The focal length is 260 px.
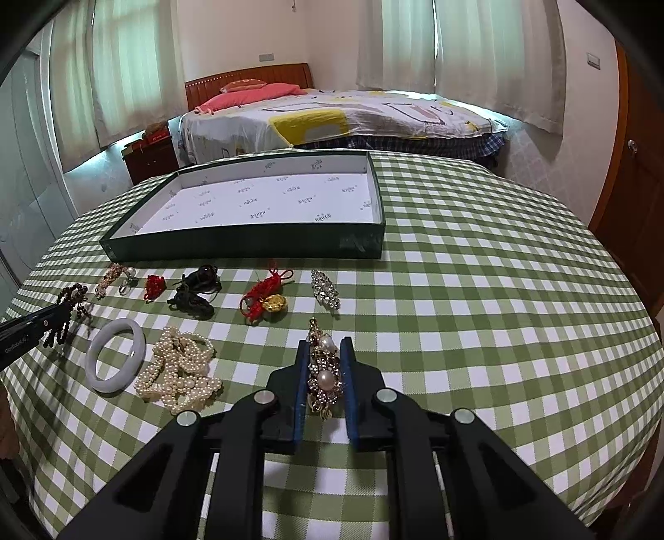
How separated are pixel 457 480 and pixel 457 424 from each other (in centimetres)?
1.8

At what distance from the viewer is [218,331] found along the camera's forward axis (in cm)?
16.8

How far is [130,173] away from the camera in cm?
152.3

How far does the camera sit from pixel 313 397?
10.9cm

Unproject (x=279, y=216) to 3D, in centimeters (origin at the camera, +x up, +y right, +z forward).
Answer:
(7.7, -4.9, 27.3)

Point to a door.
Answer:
[635,178]

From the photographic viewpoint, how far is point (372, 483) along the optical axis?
0.306ft

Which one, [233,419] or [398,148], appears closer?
[233,419]

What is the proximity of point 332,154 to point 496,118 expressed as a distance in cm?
151.9

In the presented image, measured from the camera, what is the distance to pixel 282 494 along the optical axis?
3.58 inches

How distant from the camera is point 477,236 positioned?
0.763 feet

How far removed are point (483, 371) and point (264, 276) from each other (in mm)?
178

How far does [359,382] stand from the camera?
8.8cm

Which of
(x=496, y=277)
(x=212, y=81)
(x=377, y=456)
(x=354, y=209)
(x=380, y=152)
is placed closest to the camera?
(x=377, y=456)

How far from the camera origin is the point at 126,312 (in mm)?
184

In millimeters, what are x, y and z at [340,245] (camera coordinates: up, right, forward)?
(32, 14, 204)

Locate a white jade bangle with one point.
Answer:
(116,357)

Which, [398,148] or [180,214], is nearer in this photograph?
[180,214]

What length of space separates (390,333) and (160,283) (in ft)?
0.653

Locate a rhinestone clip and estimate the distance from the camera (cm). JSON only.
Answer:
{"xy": [326, 288], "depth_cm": 18.2}
